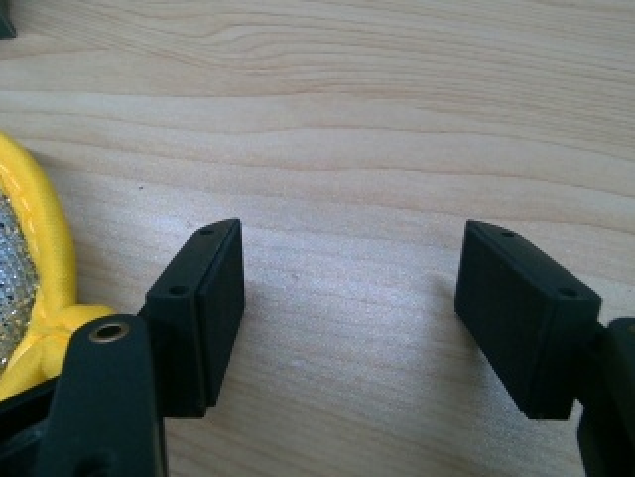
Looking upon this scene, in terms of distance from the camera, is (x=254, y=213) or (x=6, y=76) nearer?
(x=254, y=213)

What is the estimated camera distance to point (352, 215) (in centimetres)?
12.1

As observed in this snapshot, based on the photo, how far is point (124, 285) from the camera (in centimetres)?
11.0

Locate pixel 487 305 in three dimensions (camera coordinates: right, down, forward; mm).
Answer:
(32, 13, 82)

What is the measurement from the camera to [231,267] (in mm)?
84

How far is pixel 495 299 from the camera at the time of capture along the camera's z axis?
0.080m

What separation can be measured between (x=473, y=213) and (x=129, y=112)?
112mm

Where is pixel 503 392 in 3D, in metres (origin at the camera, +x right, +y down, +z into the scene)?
(0.043, 0.035, 0.099)

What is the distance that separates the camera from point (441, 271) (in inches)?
4.46

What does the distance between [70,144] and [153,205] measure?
38mm

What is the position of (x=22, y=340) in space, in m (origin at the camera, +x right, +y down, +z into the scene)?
(-0.055, 0.019, 0.080)

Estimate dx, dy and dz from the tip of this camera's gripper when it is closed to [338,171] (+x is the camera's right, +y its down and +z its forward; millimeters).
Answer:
(-2, -26, 16)

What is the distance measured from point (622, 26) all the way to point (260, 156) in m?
0.148

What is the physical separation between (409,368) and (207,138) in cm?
9.0

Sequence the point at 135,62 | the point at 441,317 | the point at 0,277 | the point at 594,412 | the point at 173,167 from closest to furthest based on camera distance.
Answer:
the point at 594,412 < the point at 0,277 < the point at 441,317 < the point at 173,167 < the point at 135,62

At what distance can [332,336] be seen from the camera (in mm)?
105

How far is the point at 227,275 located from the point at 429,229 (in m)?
0.062

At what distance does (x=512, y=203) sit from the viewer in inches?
4.86

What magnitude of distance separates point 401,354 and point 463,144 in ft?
0.229

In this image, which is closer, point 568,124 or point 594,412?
point 594,412

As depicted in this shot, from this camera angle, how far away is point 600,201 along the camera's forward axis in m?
0.124

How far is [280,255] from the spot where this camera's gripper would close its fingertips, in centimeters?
1.9

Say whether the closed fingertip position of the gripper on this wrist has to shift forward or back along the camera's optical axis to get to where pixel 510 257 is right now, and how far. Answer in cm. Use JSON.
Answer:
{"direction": "back", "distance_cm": 3.6}

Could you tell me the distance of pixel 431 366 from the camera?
101 mm

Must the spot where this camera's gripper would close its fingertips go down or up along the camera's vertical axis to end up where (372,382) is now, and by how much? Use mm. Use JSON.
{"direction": "down", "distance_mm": 27}

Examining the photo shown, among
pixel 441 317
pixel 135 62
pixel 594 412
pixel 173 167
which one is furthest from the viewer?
pixel 135 62

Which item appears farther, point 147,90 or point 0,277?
point 147,90
